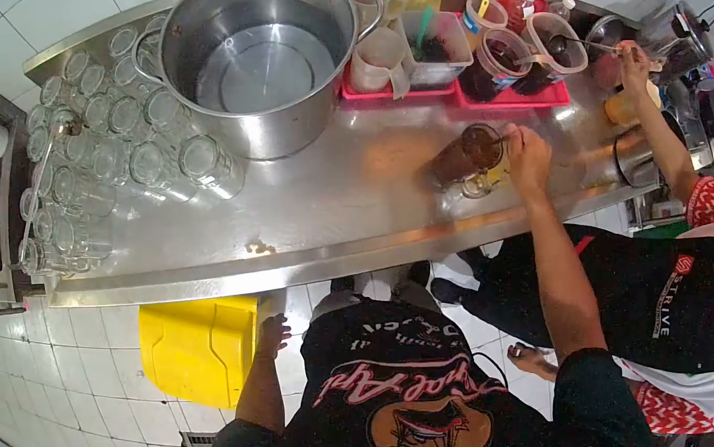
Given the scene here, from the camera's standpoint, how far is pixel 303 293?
55.60 inches

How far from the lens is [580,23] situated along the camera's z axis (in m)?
0.650

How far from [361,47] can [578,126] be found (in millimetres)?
648

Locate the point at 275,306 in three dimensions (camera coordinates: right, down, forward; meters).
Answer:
(-0.358, 0.365, 1.344)

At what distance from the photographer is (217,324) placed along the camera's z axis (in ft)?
2.714

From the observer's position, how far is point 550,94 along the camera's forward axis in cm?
71.0

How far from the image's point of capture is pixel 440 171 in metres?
0.652

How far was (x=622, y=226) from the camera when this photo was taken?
167.6 centimetres

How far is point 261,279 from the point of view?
63.0 cm

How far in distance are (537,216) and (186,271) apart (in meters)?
0.676

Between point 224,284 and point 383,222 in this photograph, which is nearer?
point 224,284

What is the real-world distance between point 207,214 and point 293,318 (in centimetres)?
90.1

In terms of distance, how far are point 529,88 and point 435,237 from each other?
1.547 ft

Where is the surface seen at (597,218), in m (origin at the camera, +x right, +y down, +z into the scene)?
(1.526, 0.007, 1.638)

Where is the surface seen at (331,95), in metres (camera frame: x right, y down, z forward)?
(-0.053, -0.249, 0.595)

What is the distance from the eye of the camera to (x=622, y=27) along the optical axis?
0.626 m

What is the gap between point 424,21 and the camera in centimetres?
56.6

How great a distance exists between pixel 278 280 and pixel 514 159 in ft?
1.632

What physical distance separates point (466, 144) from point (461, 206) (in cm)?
18.9
